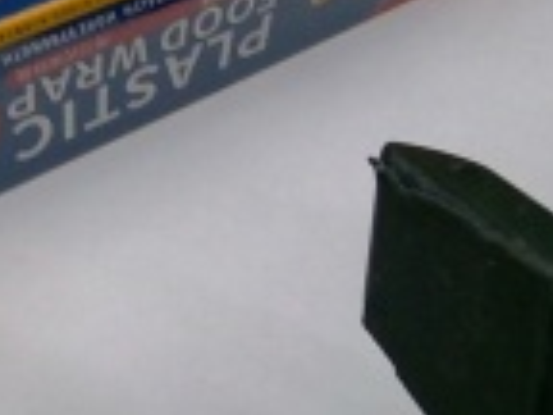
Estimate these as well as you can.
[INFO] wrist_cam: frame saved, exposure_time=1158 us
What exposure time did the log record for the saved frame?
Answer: 1158 us
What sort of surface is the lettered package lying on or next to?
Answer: A plain, whitish surface
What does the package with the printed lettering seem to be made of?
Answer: Printed cardboard
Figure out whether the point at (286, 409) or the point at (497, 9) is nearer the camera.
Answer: The point at (286, 409)
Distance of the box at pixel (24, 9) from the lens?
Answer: 7.2 inches
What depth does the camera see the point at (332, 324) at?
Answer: 8.2 inches
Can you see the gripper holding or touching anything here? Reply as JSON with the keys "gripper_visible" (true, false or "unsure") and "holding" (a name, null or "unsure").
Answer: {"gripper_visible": "unsure", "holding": "unsure"}
